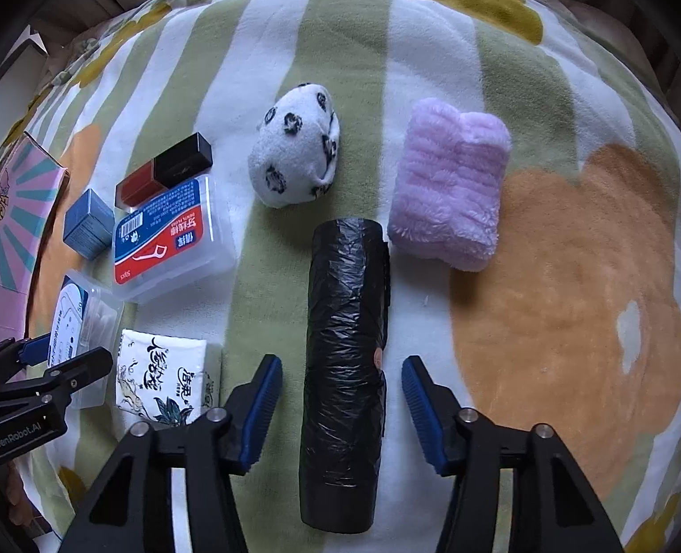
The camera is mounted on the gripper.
Give the depth of the spot at [467, 400] relative to the camera. Answer in a sentence.
The photo places the spot at [467, 400] at a depth of 11.4 centimetres.
Along the viewing direction, how far away is the spot at [274, 194]? Answer in a sentence.
The camera is separated from the spot at [274, 194] by 13.4 centimetres.
Do you think the spot at [207, 394] or the spot at [192, 311] is closer to the camera? Answer in a sentence.
The nearer to the camera, of the spot at [207, 394] and the spot at [192, 311], is the spot at [207, 394].
Does the gap between the lens and the spot at [148, 284] exceed 21 centimetres?
No
What's the range from the camera to the spot at [301, 187]? Answer in a sentence.
The camera sees the spot at [301, 187] at a depth of 13.2 centimetres.
Distance of the spot at [266, 475] from camera < 8 centimetres?
No
Any idea how far the spot at [467, 400] is from the spot at [266, 475]? Answer in a sentence.
The estimated distance from the spot at [266, 475] to the spot at [467, 400] is 11.5 centimetres.
